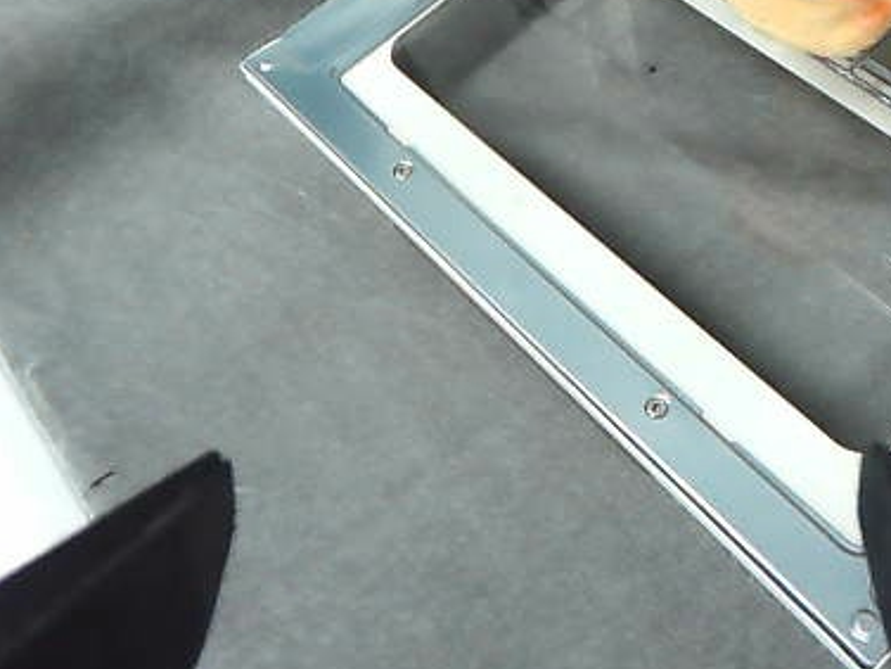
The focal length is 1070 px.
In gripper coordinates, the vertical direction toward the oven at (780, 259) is down.
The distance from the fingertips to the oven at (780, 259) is 25 cm.
